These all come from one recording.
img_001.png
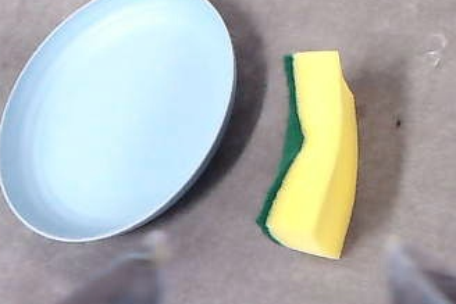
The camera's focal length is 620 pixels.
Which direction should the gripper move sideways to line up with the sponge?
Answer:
right
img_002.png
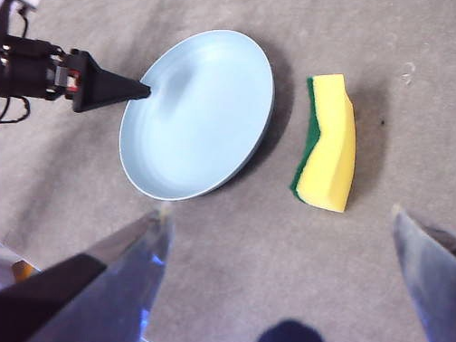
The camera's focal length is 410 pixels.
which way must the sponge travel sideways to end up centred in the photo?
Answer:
left
